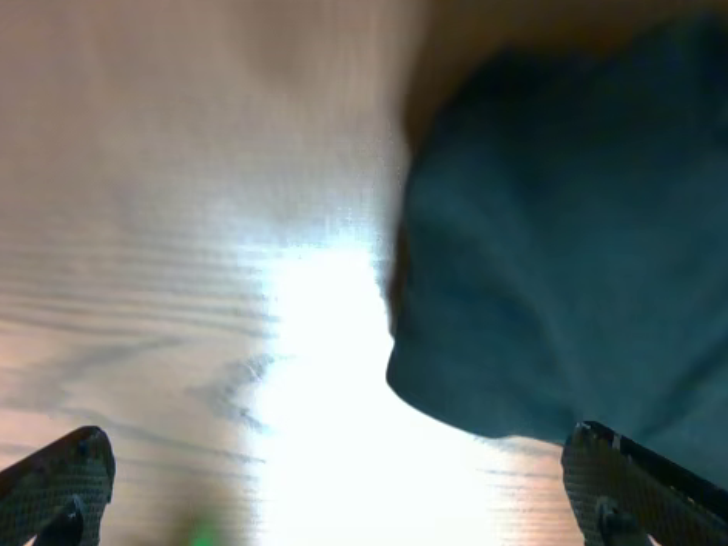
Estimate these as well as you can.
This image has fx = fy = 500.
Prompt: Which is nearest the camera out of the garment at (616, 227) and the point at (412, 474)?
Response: The garment at (616, 227) is nearer.

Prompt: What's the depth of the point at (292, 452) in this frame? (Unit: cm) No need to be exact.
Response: It's roughly 27 cm from the lens.

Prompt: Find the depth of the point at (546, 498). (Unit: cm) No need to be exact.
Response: Looks like 29 cm.

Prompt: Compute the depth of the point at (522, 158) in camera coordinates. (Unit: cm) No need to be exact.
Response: It's roughly 18 cm from the lens.

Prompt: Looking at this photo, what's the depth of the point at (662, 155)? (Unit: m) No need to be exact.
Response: The camera is 0.18 m from the point at (662, 155).

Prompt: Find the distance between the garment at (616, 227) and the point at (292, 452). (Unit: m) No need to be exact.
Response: 0.20 m or so.

